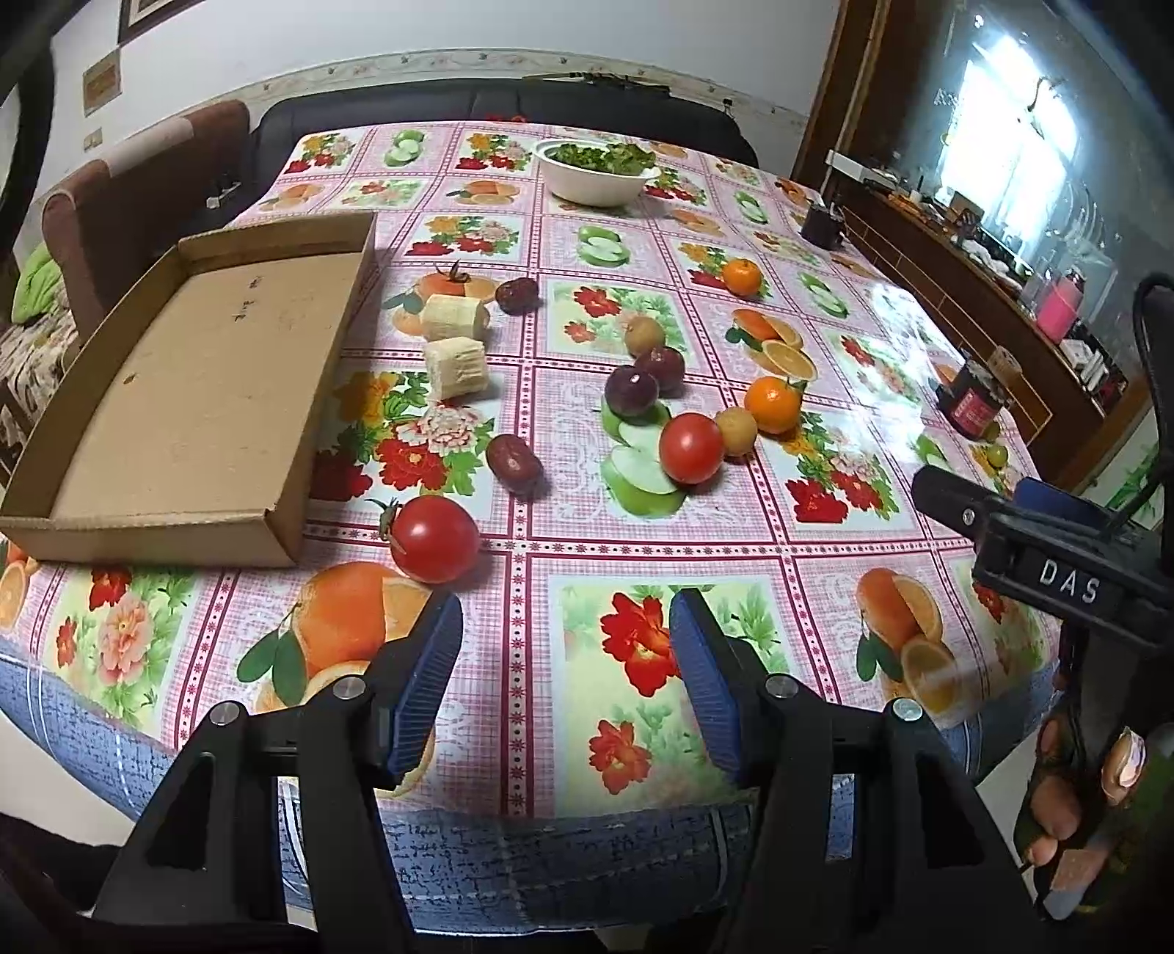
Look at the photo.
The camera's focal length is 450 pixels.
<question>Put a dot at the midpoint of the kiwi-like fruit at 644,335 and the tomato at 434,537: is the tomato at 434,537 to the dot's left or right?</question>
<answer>left</answer>
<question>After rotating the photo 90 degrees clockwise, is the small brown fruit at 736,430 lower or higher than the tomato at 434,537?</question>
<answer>lower</answer>
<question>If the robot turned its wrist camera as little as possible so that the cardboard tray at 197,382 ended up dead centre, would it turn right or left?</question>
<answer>left</answer>
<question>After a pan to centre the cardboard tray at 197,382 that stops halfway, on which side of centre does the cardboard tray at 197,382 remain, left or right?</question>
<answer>left</answer>
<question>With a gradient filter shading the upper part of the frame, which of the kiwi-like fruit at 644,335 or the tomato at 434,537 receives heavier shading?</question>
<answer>the kiwi-like fruit</answer>
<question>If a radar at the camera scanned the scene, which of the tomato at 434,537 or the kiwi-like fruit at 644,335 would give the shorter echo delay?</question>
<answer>the tomato</answer>
